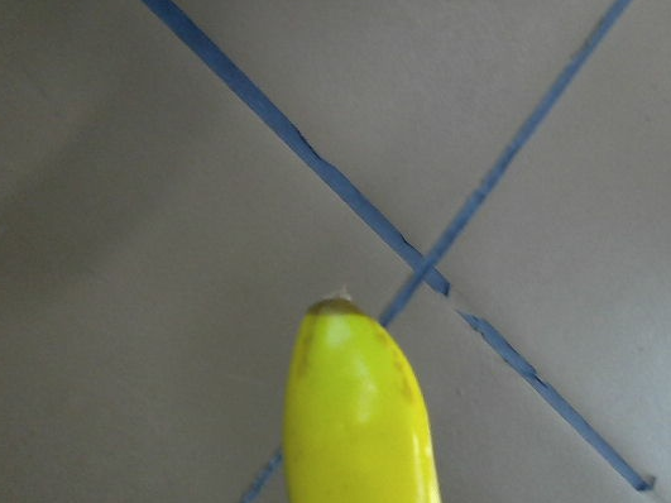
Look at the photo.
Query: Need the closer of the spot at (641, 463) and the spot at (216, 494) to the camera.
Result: spot at (216, 494)
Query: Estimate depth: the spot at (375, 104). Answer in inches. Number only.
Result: 12.5
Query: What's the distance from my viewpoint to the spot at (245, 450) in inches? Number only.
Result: 12.8
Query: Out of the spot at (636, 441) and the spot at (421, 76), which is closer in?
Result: spot at (421, 76)
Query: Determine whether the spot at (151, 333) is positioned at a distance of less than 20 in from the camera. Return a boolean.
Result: true
